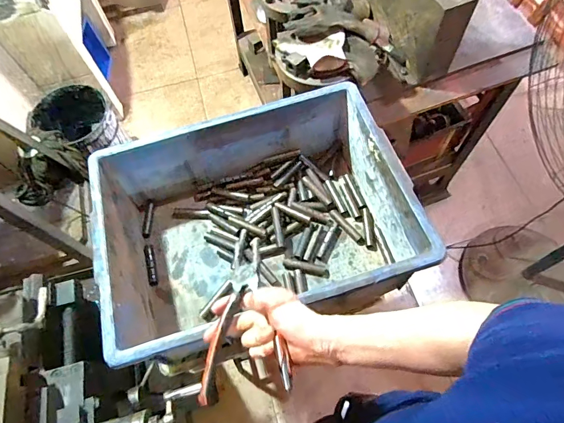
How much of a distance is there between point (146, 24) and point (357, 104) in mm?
2047

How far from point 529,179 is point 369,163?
1298 mm

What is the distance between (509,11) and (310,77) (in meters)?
0.647

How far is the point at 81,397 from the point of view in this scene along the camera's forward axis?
49.1cm

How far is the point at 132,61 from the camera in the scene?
2.068m

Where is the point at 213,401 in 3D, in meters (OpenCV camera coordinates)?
(-0.234, 0.649, 1.292)

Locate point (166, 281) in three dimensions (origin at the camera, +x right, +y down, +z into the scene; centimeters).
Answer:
(-21.6, 13.1, 70.3)

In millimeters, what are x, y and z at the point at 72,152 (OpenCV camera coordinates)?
(-780, -219, 1404)

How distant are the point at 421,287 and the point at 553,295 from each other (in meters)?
0.439

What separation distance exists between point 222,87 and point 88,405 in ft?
5.663

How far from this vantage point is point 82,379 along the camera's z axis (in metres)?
0.496

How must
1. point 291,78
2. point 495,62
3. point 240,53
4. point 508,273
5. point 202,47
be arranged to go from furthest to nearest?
point 202,47
point 240,53
point 508,273
point 495,62
point 291,78

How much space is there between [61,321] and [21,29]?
1321 mm

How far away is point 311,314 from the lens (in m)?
0.407

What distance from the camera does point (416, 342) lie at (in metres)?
0.375

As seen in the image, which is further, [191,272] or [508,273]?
[508,273]

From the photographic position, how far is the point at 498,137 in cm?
167.7

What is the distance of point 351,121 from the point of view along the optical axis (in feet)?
2.296

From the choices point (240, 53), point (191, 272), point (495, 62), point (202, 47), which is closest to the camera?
point (191, 272)

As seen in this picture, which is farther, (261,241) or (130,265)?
(261,241)

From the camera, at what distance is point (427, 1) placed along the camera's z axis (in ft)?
2.592

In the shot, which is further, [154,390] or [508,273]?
[508,273]

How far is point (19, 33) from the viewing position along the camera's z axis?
1396mm
